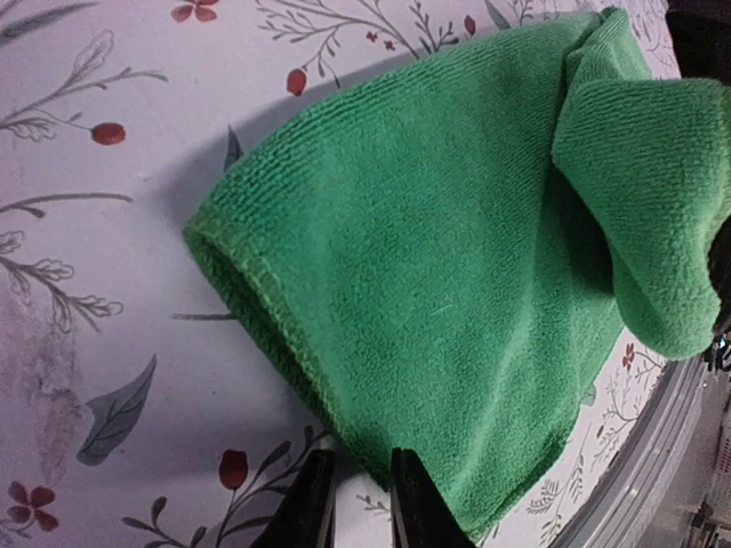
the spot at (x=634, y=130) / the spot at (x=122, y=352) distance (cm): 14.3
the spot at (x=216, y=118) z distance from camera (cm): 8.4
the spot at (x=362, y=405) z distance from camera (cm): 9.2
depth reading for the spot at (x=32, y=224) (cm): 6.3
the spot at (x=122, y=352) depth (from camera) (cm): 7.3
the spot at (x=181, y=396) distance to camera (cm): 7.9
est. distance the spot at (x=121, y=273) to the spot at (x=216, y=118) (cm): 4.2
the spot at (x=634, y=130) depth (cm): 8.8
